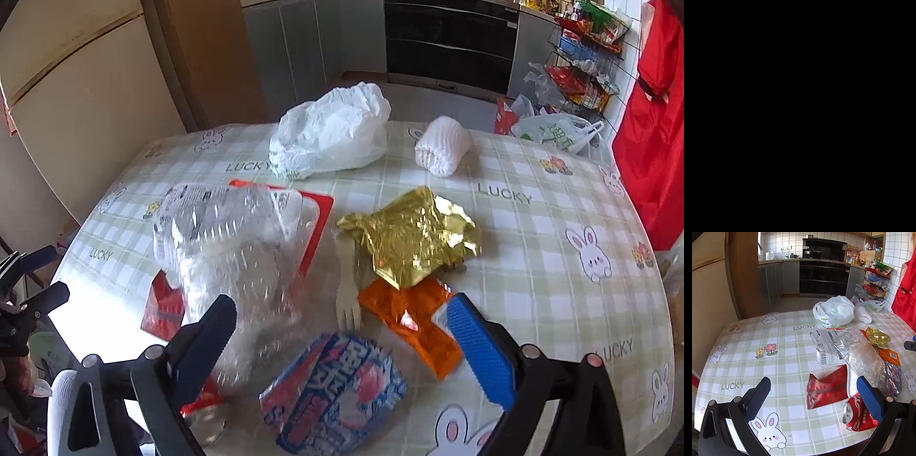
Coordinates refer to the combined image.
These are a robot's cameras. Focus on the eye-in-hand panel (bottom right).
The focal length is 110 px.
> Find which of point (891, 288) and the red can at (858, 414) lies farther from the camera.
(1) point (891, 288) (2) the red can at (858, 414)
1
> point (876, 338) further than 20 inches from cam
(1) No (2) Yes
1
> Point (817, 414) is how far from the camera?
(1) 14.5 inches (2) 7.9 inches
2
> Need the closer of point (887, 363) and point (885, 276) to the camera.
(1) point (885, 276) (2) point (887, 363)
2
> Tell me how far into the scene point (807, 430) sits, measured from the camera.
(1) 6.8 inches (2) 3.0 inches (3) 4.5 inches
1
> does point (752, 424) sit further than 17 inches away from the lens
(1) No (2) Yes
1
